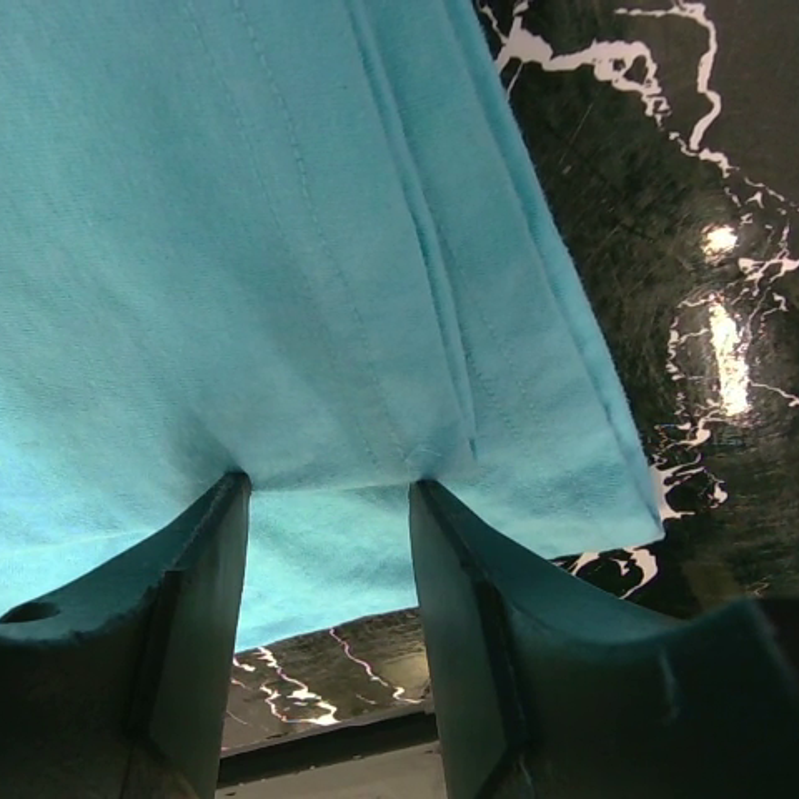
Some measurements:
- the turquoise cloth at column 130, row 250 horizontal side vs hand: Left
